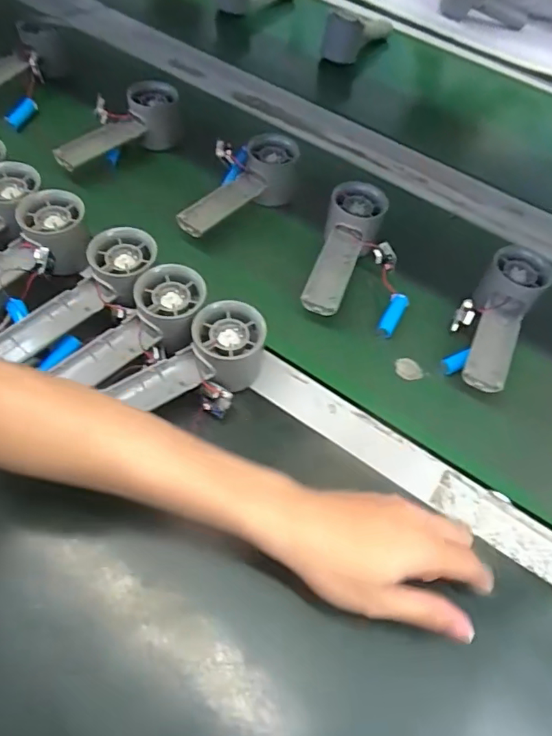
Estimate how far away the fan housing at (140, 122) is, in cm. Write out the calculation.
Endpoints: (52, 151), (181, 123)
Actual size ≈ 15.2 cm
Apparent size = √((181 - 52)² + (151 - 123)²) = 132 px
Focal length ≈ 510 px
Depth = focal length · actual size / apparent size = 510 · 15.2 / 132 = 58.7 cm
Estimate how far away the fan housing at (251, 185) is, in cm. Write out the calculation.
Endpoints: (292, 138), (195, 237)
Actual size ≈ 14.9 cm
Apparent size = √((292 - 195)² + (237 - 138)²) = 139 px
Depth = focal length · actual size / apparent size = 510 · 14.9 / 139 = 54.7 cm
